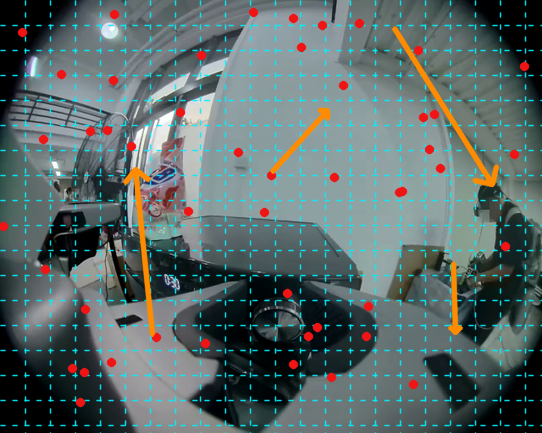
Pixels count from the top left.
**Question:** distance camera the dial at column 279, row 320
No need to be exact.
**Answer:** 12 centimeters.

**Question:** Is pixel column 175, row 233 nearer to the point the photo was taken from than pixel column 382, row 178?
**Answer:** Yes.

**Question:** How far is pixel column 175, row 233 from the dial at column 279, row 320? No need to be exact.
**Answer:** 27 centimeters.

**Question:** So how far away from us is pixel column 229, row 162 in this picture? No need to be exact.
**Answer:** 96 centimeters.

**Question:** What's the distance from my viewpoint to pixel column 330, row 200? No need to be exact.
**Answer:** 86 centimeters.

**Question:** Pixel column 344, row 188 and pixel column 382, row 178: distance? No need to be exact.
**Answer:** 34 centimeters.

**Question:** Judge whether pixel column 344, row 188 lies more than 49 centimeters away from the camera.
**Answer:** Yes.

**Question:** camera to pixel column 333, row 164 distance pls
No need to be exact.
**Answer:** 83 centimeters.

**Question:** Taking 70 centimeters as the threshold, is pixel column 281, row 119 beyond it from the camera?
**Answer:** Yes.

